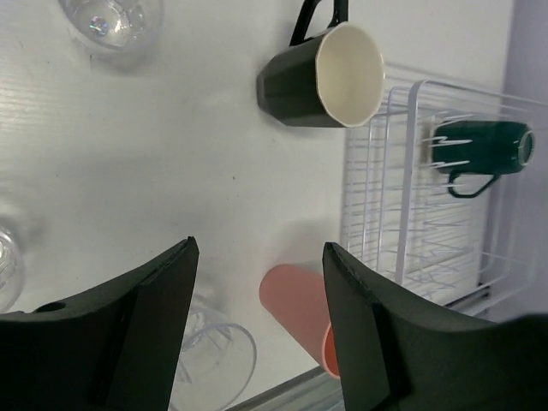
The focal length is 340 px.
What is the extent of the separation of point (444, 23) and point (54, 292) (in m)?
0.63

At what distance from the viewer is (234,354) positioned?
0.40 m

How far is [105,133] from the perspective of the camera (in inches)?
11.11

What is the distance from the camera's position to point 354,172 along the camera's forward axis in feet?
1.51

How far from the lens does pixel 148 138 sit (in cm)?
30.2

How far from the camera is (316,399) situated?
49.2 cm

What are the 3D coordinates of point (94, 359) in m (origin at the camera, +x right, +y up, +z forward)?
(-0.036, -0.030, 0.066)

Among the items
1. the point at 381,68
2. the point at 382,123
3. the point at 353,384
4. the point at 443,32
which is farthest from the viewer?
the point at 443,32

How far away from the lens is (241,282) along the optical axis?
38.6cm

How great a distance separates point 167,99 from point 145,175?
0.238ft

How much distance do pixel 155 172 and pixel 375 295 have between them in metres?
0.27

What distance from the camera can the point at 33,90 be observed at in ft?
0.82

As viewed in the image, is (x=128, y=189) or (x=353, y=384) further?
(x=128, y=189)

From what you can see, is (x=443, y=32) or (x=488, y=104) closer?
(x=443, y=32)

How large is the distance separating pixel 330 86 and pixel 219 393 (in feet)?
1.18

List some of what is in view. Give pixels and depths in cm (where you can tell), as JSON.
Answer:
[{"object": "salmon cup", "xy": [294, 308], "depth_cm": 33.6}, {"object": "clear dish rack", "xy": [412, 214]}, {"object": "cream-lined mug", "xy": [321, 77], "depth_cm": 27.0}, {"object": "dark green mug", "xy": [479, 147], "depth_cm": 46.0}]

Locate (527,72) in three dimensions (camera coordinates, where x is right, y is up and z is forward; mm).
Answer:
(498, 264, 647)

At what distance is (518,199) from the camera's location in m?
0.69
